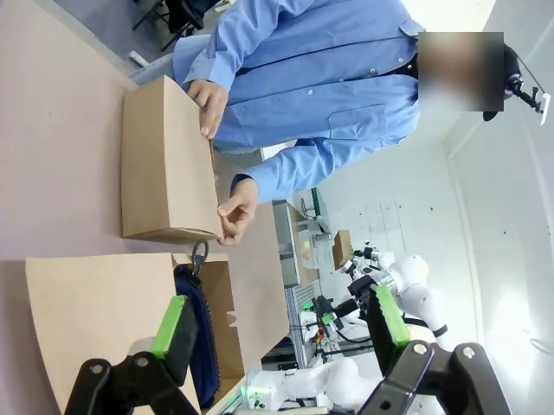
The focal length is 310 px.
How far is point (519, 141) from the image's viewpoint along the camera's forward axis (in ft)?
7.194

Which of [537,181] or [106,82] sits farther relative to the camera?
[537,181]

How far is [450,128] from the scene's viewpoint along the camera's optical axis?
136.73 inches

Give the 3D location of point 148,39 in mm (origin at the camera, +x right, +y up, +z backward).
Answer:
(-900, 1214, -1848)

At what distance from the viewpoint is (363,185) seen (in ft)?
12.581

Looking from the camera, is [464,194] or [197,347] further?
[464,194]

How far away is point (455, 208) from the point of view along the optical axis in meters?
3.529

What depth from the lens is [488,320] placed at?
117.76 inches

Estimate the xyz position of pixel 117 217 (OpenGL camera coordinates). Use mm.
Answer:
(-227, -8, -409)

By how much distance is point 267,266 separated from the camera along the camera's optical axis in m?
1.047

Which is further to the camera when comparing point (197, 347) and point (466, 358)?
point (197, 347)

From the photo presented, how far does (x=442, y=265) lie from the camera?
343.9 cm

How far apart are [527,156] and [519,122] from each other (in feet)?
1.030

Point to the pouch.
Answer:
(203,338)

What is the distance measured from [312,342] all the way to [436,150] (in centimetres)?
298.5

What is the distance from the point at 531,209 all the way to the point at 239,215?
2.841 m

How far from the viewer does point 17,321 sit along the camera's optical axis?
0.220 m

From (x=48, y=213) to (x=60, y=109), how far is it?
0.138 meters
